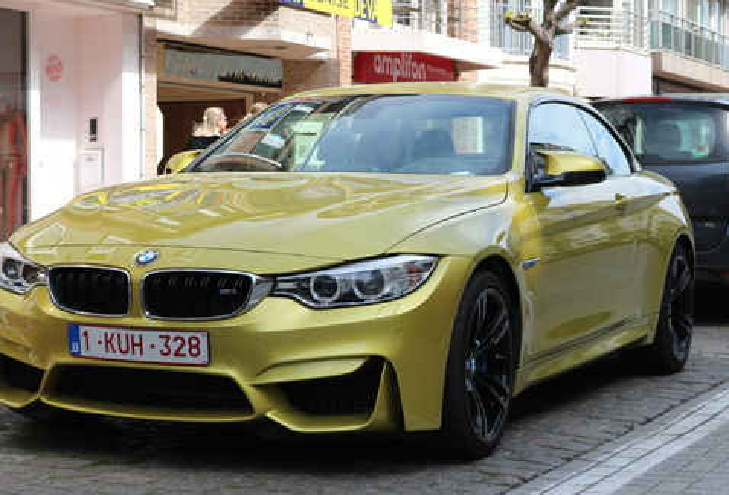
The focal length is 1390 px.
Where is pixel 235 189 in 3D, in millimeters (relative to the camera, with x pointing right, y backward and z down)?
(-524, -5648, -235)

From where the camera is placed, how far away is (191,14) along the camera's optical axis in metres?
18.7

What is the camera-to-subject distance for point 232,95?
21.5m

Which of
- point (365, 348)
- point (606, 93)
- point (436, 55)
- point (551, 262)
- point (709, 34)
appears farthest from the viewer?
point (709, 34)

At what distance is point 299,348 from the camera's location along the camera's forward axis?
4692mm

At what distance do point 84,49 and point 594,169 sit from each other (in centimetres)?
1230

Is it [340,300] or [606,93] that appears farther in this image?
[606,93]

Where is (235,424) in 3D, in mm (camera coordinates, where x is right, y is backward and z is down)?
(-447, -4837, 613)

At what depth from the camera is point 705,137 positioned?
10425 mm

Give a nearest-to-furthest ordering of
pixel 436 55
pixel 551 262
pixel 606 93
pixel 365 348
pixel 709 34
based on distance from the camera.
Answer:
1. pixel 365 348
2. pixel 551 262
3. pixel 436 55
4. pixel 606 93
5. pixel 709 34

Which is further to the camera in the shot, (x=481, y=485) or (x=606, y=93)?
(x=606, y=93)

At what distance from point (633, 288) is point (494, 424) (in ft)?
6.29

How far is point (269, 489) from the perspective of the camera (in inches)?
188

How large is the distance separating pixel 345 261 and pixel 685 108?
21.0 ft

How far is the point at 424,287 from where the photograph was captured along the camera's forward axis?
4863 millimetres

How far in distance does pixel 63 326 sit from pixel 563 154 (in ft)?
7.74

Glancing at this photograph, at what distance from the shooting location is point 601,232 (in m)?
6.59

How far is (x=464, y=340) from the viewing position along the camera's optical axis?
5.01m

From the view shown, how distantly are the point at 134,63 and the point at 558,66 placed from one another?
15702mm

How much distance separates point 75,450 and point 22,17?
11460mm

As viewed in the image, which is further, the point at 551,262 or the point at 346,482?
the point at 551,262

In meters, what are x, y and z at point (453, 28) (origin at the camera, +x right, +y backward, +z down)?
(1.63, -25.36, -4.00)

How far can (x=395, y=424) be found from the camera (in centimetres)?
485
